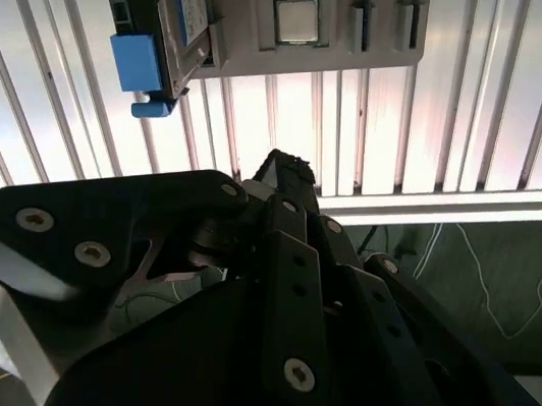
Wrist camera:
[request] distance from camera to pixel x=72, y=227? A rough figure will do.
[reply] ~0.07 m
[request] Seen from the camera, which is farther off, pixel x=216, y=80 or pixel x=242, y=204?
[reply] Pixel x=216, y=80
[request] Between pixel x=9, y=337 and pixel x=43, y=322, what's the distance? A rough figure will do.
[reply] ~0.01 m
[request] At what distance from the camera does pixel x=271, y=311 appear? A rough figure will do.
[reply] ~0.07 m
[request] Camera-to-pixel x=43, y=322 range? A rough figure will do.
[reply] ~0.07 m
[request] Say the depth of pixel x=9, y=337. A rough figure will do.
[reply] ~0.07 m
